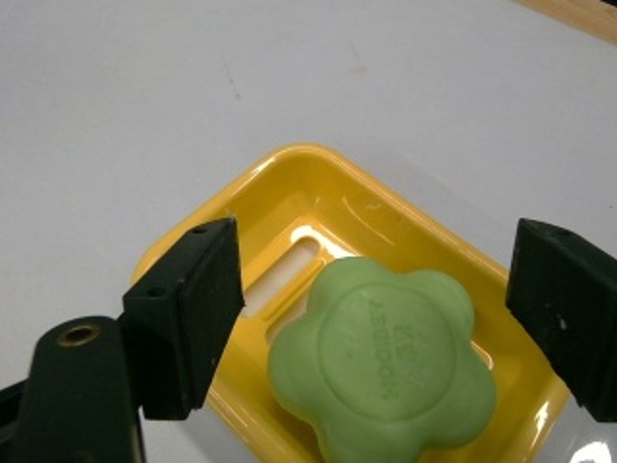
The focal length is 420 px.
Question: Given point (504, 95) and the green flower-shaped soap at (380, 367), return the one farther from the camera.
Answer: point (504, 95)

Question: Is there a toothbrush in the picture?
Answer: No, there is no toothbrush in view.

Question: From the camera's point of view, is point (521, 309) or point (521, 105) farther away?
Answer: point (521, 105)

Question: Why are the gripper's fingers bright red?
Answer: The gripper's fingers are black, not red.

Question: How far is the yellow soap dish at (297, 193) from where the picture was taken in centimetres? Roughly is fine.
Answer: approx. 17 cm

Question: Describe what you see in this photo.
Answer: A green, flower-shaped bar sits in a shiny yellow dish with slots in its base, on a pale surface. Dark gripper fingers reach in from the left and right sides. A bit of something wood-coloured shows in the top right corner.

